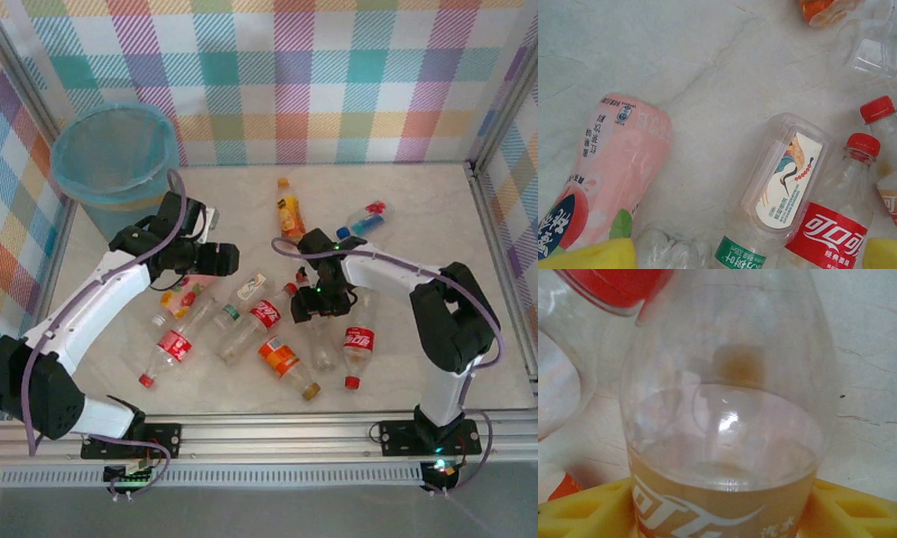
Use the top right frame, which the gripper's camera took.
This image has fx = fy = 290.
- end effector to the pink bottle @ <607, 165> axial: 102 millimeters
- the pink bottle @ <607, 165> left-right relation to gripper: Left
